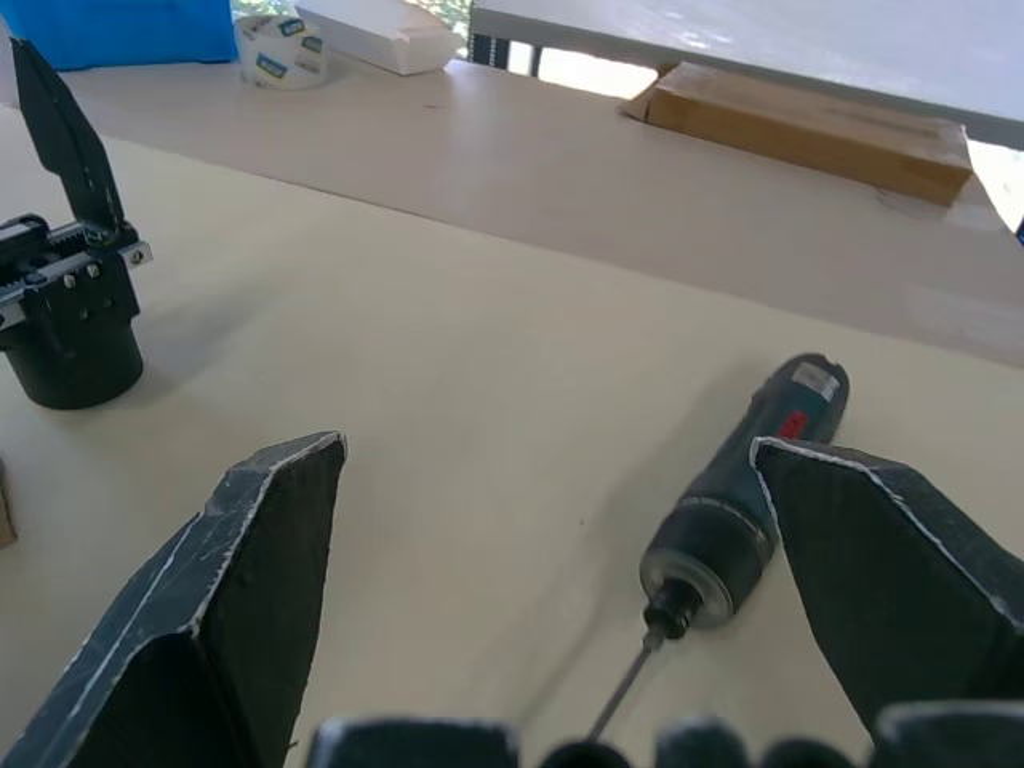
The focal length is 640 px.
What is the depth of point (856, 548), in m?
0.077
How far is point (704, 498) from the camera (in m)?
0.219
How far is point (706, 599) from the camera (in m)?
0.202
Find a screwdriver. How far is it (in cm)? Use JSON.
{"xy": [706, 559], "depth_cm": 19.9}
